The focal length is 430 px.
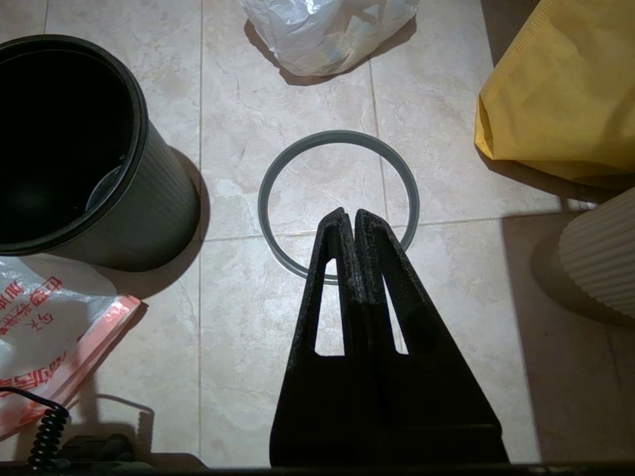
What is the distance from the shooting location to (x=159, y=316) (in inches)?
26.32

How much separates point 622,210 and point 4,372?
0.843m

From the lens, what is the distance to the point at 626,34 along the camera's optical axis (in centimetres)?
42.9

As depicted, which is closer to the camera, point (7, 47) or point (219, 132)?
point (7, 47)

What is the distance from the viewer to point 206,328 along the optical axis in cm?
66.0

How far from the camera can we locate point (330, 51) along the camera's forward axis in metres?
0.683

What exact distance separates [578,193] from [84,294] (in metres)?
0.771

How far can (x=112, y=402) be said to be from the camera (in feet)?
2.098

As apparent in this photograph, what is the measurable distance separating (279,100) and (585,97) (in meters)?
0.460

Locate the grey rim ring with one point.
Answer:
(338, 201)

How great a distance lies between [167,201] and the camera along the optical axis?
567 millimetres

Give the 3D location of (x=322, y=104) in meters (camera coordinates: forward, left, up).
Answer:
(0.737, -0.008, 0.230)

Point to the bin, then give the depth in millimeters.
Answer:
(34, 145), 583 millimeters

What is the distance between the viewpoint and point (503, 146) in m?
0.634

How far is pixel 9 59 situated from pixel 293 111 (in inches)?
15.70

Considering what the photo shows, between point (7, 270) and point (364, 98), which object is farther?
point (364, 98)

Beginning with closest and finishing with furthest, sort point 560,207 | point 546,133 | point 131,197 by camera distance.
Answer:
point 131,197 < point 546,133 < point 560,207

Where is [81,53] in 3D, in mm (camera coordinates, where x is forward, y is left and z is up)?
(485, 270, 211)

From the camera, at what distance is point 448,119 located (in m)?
0.717
